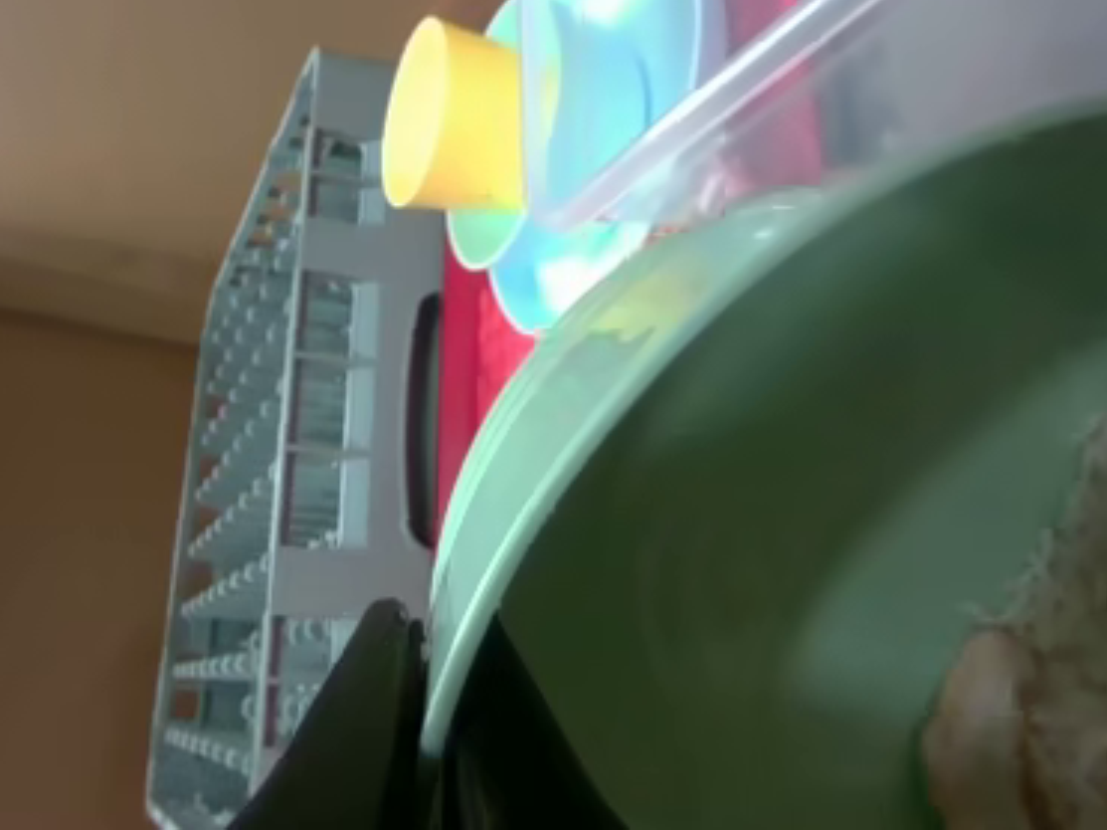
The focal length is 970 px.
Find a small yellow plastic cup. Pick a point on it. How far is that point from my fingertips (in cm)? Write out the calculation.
Where the fingertips would meet: at (427, 646), depth ~ 9.5 cm
Small yellow plastic cup: at (449, 153), depth ~ 36.0 cm
Ahead = object depth - fingertip depth = 36.0 - 9.5 = 26.5 cm
Right of the fingertips ~ 0.7 cm
Down from the fingertips ~ -8.5 cm
Total distance = sqrt(ahead**2 + right**2 + down**2) = sqrt(26.5**2 + 0.7**2 + (-8.5)**2) = 27.8 cm
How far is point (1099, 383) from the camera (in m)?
0.116
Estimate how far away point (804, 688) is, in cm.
12.8
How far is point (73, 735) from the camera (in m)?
1.030
